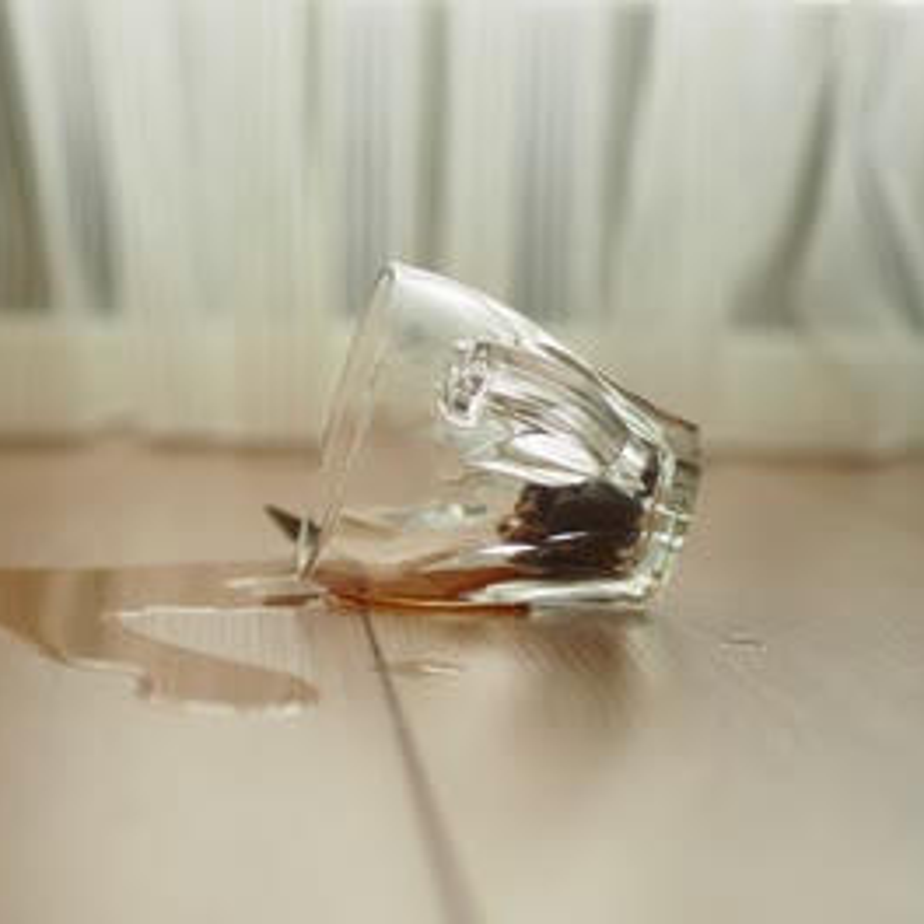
Given 400 millimetres, is the overturned glass at column 491, row 463 nearer the camera than that? Format: JSON

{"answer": false}

How far away from the viewer does the glass rim at column 348, row 418 sit, in millimeters? Format: JSON

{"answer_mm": 767}

camera to the point at column 533, row 509 distance pls
I need it in millimeters. Format: JSON

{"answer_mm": 750}

I want to know how far the glass rim at column 348, row 418 is from the overturned glass at column 491, row 463. I need it in millimeters. Format: JSON

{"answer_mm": 37}

Tell me if the point at column 523, row 495 is beyond 1400 millimetres from the camera. Format: JSON

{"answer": false}

What distance separates the point at column 670, row 474 from the point at column 621, row 477, in millimeters? Format: JSON

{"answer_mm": 14}

Is the point at column 621, row 477 more distant from the camera than 2000 millimetres? Format: JSON

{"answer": false}

